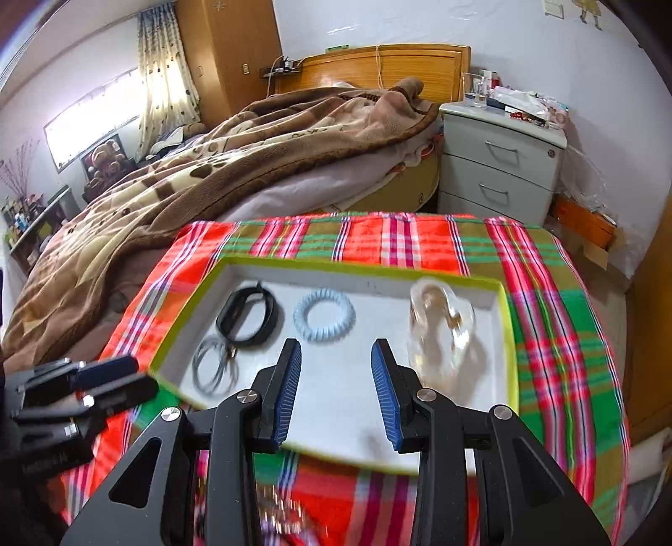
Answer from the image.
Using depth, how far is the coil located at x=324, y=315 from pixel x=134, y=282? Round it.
17 inches

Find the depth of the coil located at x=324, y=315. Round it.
9 inches

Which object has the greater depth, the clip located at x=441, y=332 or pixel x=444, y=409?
the clip located at x=441, y=332

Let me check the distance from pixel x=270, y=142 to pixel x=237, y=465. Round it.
37 inches

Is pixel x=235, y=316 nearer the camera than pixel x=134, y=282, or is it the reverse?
pixel x=235, y=316

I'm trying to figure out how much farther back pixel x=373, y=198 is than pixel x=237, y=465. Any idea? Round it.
24 inches

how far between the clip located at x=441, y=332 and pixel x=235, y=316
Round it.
7 inches

